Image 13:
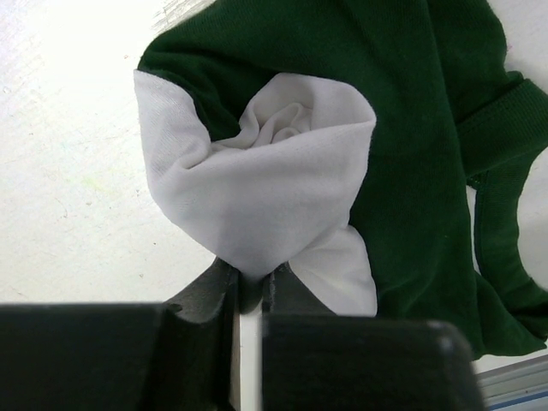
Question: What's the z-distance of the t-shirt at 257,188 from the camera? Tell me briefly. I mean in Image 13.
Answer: Estimated at 11.3 centimetres.

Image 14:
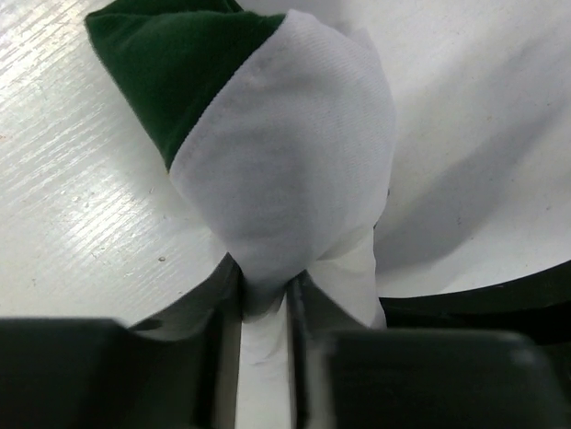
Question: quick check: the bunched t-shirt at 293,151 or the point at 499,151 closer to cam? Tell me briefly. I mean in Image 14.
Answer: The bunched t-shirt at 293,151 is the nearer one.

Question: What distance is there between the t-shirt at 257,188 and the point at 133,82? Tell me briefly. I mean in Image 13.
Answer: It's about 6.7 centimetres.

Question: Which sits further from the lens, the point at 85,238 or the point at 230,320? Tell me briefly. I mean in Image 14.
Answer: It's the point at 85,238.

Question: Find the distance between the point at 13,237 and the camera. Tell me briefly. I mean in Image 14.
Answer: 13.7 centimetres.

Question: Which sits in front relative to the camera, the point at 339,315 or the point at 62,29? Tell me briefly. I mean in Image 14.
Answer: The closer one is the point at 339,315.

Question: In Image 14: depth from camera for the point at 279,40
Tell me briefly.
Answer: Looks like 10.9 centimetres.

